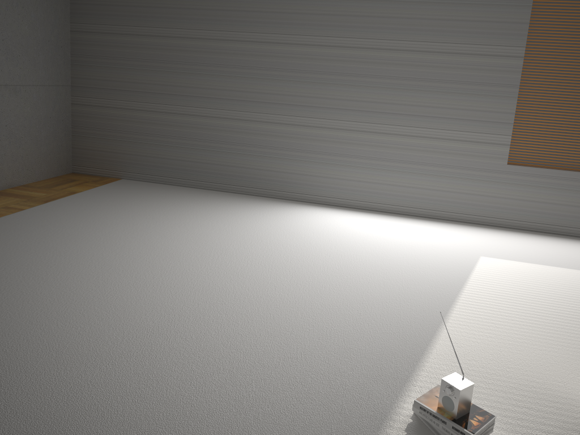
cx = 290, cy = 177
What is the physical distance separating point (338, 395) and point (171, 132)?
432 cm

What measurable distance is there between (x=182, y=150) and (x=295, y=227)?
1.97 metres

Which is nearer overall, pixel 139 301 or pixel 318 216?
pixel 139 301

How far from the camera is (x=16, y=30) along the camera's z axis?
17.1 feet

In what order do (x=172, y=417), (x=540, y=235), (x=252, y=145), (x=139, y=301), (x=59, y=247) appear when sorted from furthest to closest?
(x=252, y=145) > (x=540, y=235) > (x=59, y=247) > (x=139, y=301) > (x=172, y=417)

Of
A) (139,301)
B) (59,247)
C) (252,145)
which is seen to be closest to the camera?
(139,301)

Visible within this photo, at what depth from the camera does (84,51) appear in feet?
19.8

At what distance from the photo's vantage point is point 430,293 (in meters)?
3.41

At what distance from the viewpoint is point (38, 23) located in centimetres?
551

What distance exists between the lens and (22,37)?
209 inches

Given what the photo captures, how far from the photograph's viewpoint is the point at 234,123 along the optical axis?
573cm

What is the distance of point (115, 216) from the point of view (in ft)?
15.2

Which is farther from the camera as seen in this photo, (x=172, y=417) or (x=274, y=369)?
(x=274, y=369)

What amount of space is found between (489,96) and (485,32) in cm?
63

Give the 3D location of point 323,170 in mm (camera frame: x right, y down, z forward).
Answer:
(369, -81, 5577)

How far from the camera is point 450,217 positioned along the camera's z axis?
17.5 ft

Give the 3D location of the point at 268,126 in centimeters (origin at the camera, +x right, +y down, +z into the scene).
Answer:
(-25, -57, 564)

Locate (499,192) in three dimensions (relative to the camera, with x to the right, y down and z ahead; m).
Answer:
(2.16, 0.16, 5.18)

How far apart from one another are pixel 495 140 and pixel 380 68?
4.55 ft

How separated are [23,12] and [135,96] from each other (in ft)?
4.66

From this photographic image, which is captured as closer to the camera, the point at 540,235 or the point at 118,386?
the point at 118,386

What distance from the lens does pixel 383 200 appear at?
5473mm

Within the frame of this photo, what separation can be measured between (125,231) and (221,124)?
1956 mm
